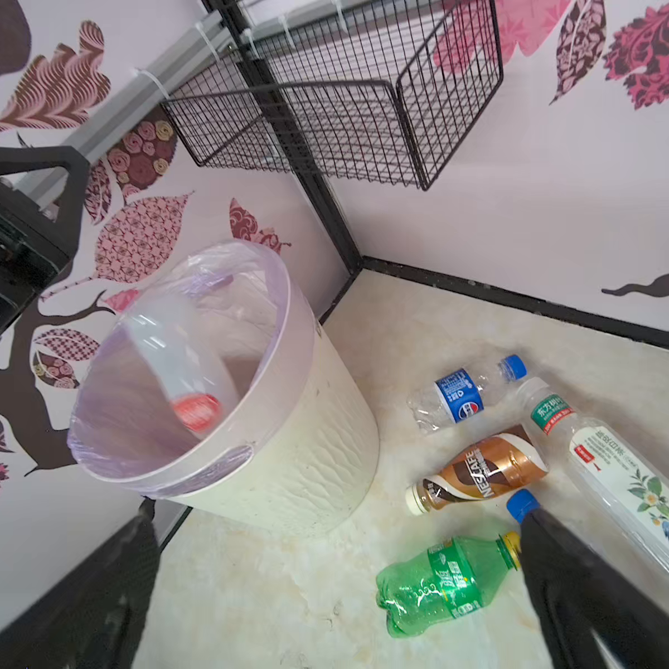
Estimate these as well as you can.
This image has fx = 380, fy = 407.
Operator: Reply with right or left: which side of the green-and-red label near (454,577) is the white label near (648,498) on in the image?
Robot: right
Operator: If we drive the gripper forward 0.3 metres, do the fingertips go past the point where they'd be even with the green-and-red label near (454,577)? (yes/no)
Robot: Yes
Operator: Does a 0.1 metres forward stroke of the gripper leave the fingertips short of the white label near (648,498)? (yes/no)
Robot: Yes
